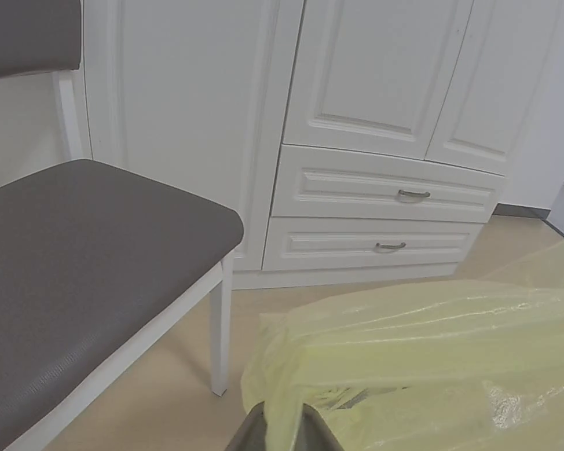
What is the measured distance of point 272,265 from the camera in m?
0.84

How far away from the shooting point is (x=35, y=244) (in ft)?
0.87

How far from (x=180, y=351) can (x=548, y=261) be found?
194.3 cm

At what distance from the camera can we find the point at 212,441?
0.49 metres

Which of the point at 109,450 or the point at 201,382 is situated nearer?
the point at 109,450

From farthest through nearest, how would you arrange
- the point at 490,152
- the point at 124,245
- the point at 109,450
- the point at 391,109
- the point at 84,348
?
1. the point at 490,152
2. the point at 391,109
3. the point at 109,450
4. the point at 124,245
5. the point at 84,348

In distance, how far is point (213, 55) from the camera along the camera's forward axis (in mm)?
518

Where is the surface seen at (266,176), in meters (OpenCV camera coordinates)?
(-0.035, -0.112, 0.684)

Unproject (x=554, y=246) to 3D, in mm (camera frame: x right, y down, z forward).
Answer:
(1848, 107, 1596)

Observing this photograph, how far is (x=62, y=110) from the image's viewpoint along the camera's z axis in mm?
439

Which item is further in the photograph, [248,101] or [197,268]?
[248,101]

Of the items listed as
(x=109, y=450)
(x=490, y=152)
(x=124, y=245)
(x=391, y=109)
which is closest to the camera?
(x=124, y=245)

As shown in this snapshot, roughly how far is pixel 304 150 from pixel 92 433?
746mm

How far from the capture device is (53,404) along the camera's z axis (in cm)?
15.5

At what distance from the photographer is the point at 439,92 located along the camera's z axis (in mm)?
662

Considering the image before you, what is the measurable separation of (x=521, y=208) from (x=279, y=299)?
2.06 m

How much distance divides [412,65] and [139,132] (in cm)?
60.8

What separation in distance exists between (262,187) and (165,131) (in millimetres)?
247

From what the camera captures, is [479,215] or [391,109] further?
[479,215]

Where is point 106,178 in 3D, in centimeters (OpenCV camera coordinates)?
(-26.5, -7.5, 41.7)

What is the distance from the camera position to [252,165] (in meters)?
0.66

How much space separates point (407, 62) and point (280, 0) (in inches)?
12.14

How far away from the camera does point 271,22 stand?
0.51 meters
